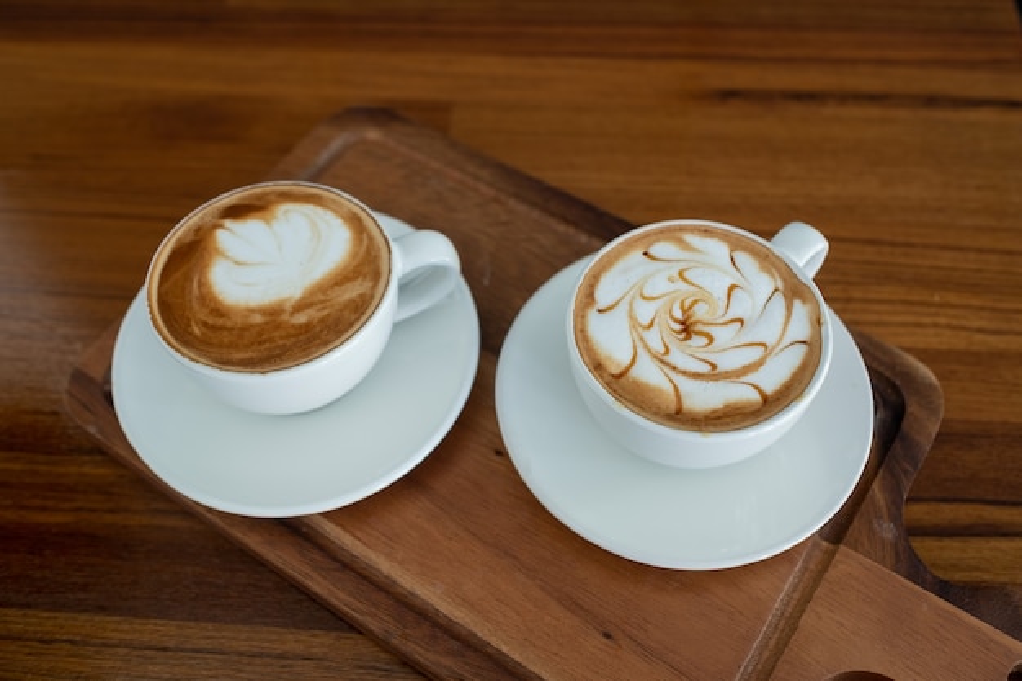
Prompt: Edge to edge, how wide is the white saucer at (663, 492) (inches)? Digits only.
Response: 5.5

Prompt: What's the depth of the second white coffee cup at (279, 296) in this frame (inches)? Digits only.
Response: 22.8

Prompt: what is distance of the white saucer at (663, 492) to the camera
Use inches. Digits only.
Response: 22.4

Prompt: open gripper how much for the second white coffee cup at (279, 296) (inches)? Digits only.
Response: 3.6

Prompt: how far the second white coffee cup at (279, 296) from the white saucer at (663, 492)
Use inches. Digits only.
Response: 6.6

